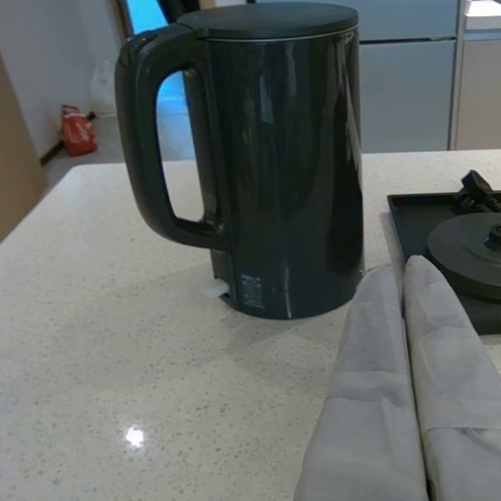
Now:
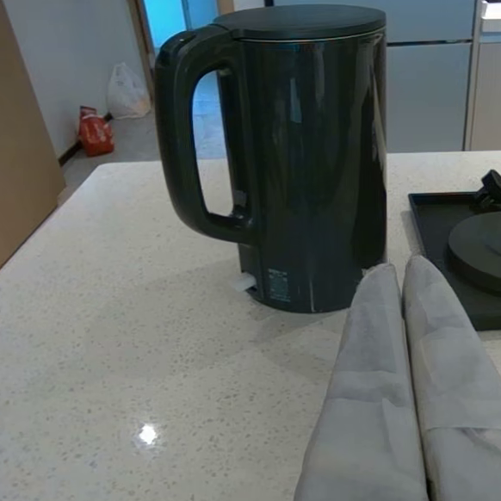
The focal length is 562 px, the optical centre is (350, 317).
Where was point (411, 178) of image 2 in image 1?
[390, 179]
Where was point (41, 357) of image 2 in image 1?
[6, 369]
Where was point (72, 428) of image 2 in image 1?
[35, 443]
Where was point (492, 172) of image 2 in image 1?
[472, 172]
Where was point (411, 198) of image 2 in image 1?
[391, 199]
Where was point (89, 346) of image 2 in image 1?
[55, 356]
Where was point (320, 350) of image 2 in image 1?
[295, 358]
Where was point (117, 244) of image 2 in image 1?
[88, 249]
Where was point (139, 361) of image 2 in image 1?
[108, 372]
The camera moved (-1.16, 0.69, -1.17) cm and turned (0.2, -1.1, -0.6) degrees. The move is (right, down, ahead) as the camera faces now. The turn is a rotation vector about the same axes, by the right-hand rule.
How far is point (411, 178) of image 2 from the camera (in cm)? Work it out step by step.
In image 1: (390, 179)
Lens distortion: small
Corrected for the turn = (390, 179) rotated by (-0.2, 1.1, 0.6) degrees = (402, 181)
Disparity in x = 402 - 411 = -9 px, too small to triangulate
Estimated depth ≈ 73.1 cm
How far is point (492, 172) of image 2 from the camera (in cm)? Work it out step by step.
In image 1: (472, 172)
Lens distortion: small
Corrected for the turn = (472, 172) rotated by (-0.2, 1.1, 0.6) degrees = (485, 175)
Disparity in x = 485 - 492 = -7 px, too small to triangulate
Estimated depth ≈ 62.7 cm
